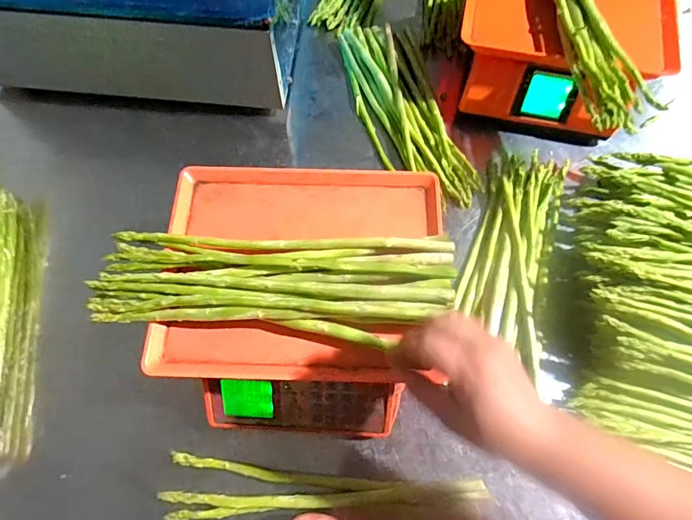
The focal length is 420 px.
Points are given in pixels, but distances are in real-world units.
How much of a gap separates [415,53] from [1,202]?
2.167 feet

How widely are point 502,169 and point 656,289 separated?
24.7 cm

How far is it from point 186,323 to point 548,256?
0.46 m

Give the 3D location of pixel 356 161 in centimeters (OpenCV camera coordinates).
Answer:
(1.7, -15.1, 64.8)

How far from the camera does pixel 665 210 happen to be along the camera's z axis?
542 mm

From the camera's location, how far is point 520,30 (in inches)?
23.21

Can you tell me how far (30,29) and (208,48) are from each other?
24.7 centimetres

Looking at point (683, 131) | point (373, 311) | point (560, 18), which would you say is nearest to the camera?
point (373, 311)

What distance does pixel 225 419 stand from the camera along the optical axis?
1.554 ft

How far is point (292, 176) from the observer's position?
497mm

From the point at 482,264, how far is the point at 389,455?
27.0 cm

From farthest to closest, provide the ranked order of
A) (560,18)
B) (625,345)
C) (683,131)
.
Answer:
(683,131) > (560,18) > (625,345)

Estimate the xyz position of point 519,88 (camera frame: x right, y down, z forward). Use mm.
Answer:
(255, -253, 624)

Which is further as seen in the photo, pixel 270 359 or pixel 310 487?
pixel 310 487

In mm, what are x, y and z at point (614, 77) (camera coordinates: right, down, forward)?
(327, -222, 516)

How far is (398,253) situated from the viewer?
0.45 m

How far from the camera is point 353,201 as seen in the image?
19.16 inches

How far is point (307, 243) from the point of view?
445 mm

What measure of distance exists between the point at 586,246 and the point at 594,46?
0.834ft

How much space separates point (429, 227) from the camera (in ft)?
1.55

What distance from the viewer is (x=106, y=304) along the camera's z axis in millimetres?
418

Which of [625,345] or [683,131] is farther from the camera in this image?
[683,131]

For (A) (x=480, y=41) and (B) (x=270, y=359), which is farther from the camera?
(A) (x=480, y=41)
